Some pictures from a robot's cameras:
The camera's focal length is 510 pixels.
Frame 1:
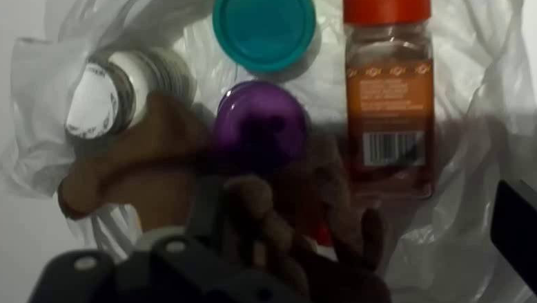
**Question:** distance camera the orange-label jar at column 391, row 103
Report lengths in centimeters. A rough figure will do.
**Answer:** It's roughly 25 cm from the lens.

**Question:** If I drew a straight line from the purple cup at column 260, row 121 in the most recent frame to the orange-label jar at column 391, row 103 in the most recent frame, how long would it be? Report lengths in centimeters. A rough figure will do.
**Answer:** Around 7 cm.

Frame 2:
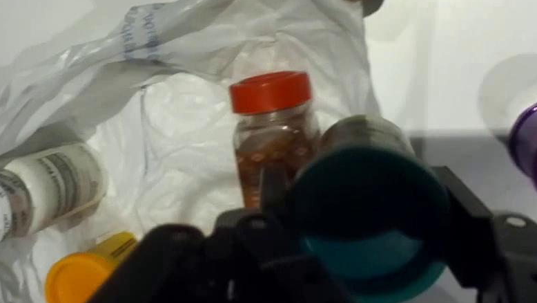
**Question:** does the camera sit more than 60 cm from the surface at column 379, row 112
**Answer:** No.

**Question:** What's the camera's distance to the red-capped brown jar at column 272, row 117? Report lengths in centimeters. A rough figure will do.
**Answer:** It's about 26 cm away.

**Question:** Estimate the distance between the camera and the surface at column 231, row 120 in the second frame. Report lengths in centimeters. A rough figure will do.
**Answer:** Depth: 31 cm.

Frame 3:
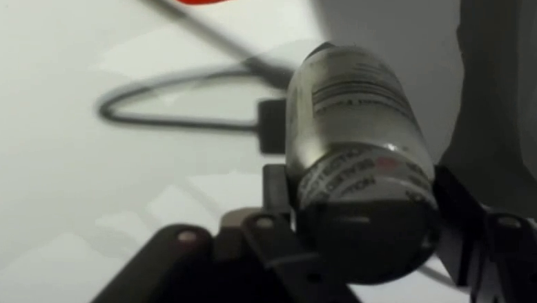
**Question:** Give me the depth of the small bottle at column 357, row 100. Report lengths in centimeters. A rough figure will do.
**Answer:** Approximately 15 cm.

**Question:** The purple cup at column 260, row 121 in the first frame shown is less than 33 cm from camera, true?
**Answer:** Yes.

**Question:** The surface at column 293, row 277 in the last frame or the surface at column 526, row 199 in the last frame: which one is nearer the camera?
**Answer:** That would be the surface at column 293, row 277 in the last frame.

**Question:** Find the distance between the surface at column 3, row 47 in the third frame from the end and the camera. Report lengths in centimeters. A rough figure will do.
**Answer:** Estimated at 35 cm.

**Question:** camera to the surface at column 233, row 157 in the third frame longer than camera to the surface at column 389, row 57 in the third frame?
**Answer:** Yes.

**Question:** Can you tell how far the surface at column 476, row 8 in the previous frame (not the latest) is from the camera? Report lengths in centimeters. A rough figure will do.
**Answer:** 26 cm or so.

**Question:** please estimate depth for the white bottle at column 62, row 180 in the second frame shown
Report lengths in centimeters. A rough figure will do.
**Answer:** About 30 cm.

